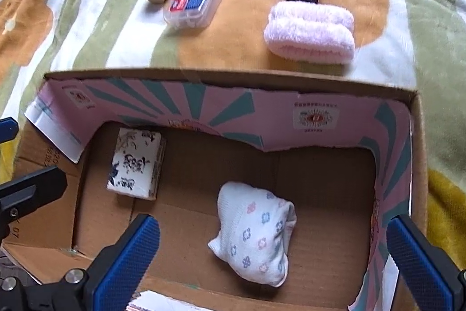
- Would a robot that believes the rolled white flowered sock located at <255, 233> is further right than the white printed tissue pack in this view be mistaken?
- No
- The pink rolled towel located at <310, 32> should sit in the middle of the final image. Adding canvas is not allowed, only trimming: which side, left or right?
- Left
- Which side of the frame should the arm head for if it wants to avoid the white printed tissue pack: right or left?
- Right
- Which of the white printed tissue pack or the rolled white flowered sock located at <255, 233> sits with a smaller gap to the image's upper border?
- The white printed tissue pack
